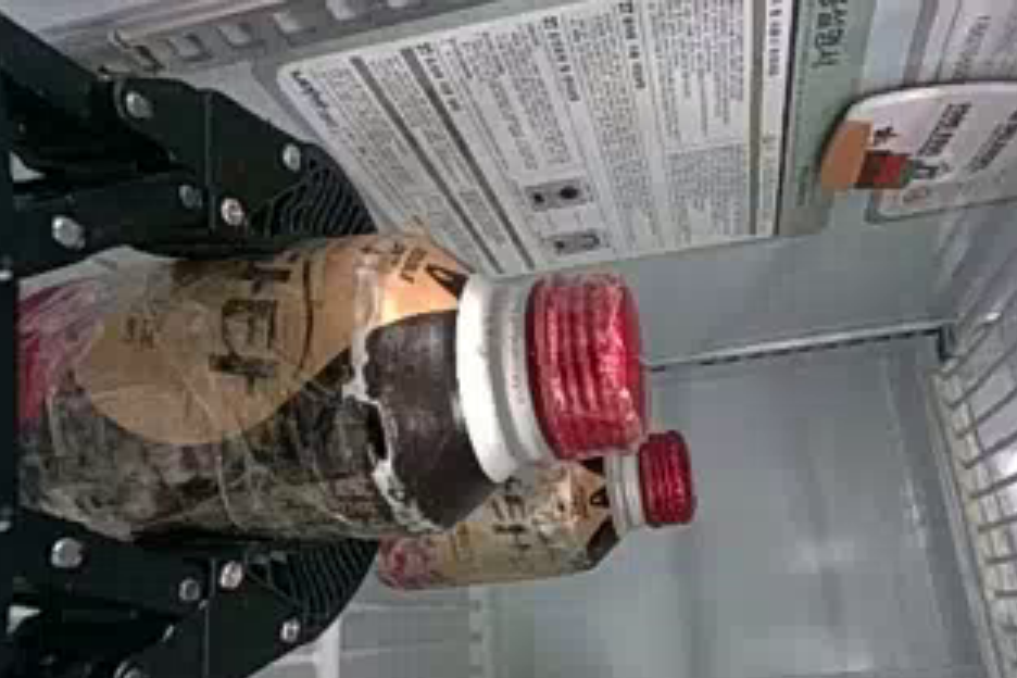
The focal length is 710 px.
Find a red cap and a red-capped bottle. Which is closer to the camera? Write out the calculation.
Red cap: pixel (588, 376), depth ≈ 12.0 cm
Red-capped bottle: pixel (549, 526), depth ≈ 26.1 cm
Depths: 12.0 < 26.1
Answer: red cap
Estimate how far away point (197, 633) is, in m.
0.119
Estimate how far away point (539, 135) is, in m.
0.221
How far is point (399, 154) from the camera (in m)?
0.223
